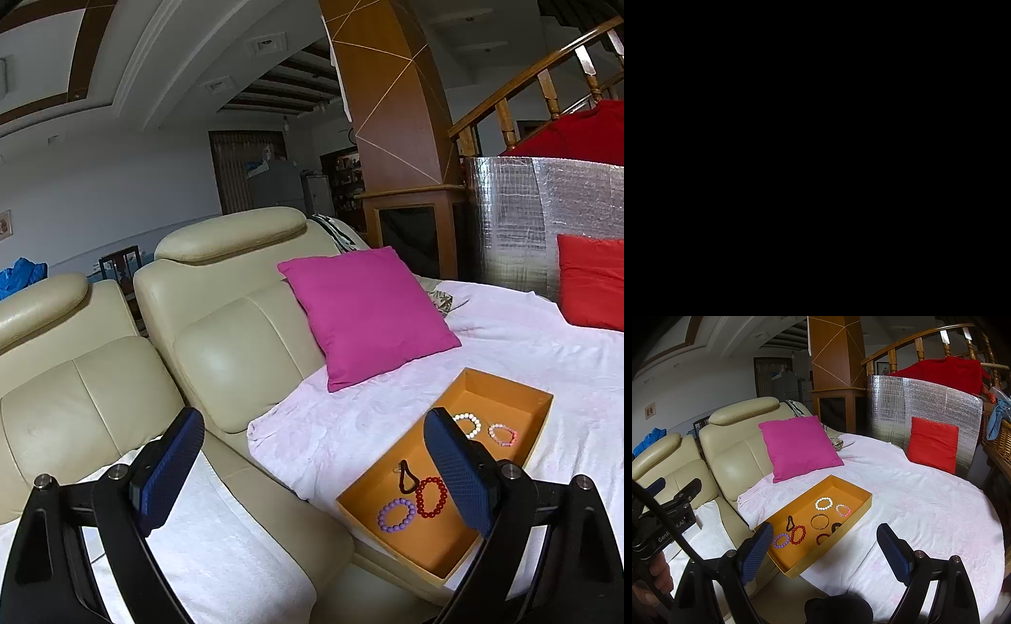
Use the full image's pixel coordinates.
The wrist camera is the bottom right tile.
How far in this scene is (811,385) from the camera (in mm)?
4326

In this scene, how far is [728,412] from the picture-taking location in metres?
0.67

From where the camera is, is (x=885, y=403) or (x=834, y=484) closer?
(x=834, y=484)

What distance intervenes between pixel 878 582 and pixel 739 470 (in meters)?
0.76

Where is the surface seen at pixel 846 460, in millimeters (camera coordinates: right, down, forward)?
(138, -137, 878)

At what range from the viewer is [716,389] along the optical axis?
2.50 m

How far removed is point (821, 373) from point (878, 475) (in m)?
1.00

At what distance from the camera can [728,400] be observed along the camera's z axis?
2.92 meters

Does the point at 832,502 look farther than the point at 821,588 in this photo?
Yes

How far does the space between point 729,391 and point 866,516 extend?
4.49 m

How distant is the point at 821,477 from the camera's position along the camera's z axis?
721 millimetres

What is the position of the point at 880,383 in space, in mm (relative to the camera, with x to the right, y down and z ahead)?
(472, -827, 944)

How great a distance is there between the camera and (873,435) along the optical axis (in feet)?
4.13

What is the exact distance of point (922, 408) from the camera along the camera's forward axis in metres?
0.84

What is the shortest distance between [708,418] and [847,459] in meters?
2.49

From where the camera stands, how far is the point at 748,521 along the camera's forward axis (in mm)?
556

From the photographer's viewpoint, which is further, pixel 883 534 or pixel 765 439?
pixel 765 439
